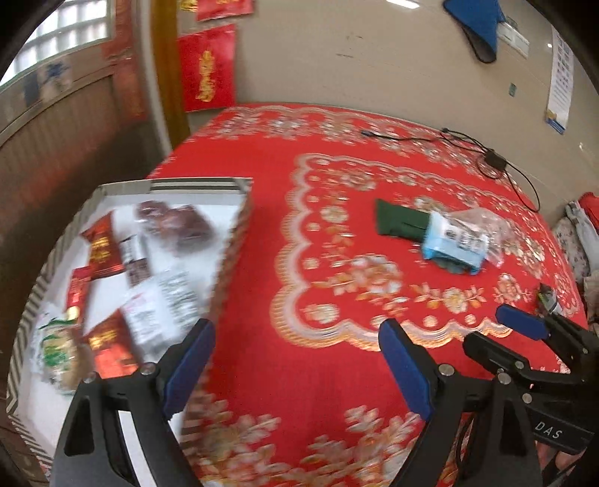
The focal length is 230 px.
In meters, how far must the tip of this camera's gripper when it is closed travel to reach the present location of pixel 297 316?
0.042

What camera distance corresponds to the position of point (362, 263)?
0.204m

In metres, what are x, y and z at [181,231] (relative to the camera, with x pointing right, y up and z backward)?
(-0.092, 0.022, -0.169)

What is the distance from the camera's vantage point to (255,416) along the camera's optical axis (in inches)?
4.90

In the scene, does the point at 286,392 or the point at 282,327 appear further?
the point at 282,327

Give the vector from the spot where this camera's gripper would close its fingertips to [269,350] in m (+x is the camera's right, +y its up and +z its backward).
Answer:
(-0.018, -0.031, -0.023)

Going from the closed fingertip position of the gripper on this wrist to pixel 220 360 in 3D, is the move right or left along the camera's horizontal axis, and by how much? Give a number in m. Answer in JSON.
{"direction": "left", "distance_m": 0.054}

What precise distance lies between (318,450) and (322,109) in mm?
633

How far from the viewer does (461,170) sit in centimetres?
36.0

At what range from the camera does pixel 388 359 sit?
0.316 ft

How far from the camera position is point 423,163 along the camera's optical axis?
34.8 cm

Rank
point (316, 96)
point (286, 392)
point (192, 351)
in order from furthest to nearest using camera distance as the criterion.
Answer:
point (316, 96) > point (286, 392) > point (192, 351)

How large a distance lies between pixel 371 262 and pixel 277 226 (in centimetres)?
9.8

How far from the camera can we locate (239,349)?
0.502ft

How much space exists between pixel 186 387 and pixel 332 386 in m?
0.103

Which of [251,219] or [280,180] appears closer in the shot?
[251,219]

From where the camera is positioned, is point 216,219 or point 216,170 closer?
point 216,219

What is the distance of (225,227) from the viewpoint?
0.220 metres

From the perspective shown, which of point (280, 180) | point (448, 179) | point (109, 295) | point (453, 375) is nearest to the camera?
point (453, 375)

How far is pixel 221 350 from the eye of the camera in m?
0.151

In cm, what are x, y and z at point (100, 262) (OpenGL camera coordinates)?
(-19.5, -0.4, -16.8)

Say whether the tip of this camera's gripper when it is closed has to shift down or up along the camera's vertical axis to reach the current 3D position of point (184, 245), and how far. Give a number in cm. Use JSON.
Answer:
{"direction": "up", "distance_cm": 4.6}

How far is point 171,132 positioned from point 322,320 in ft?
2.205

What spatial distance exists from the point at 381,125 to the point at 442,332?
48.2 cm

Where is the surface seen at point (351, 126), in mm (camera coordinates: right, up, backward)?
(118, 278, -419)

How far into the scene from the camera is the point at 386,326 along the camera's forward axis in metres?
0.103

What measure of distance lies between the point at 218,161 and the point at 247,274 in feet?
0.691
